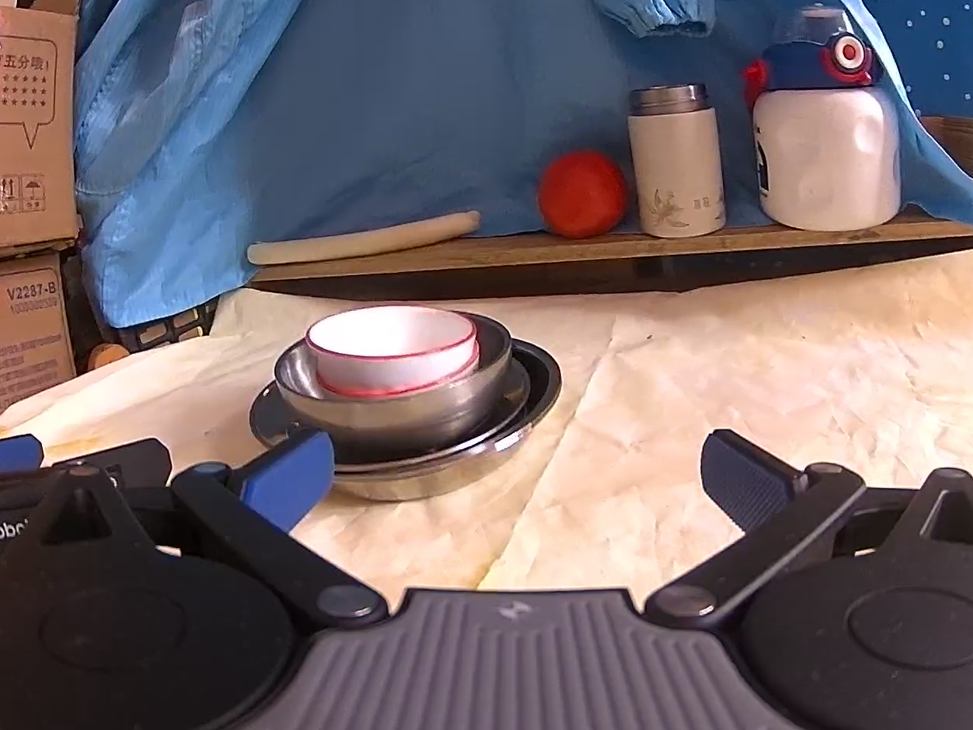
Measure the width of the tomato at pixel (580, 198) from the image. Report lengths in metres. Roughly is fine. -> 0.07 meters
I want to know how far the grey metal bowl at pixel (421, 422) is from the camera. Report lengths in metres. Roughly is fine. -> 0.25 meters
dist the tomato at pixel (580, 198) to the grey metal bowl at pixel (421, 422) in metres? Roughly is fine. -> 0.24 meters
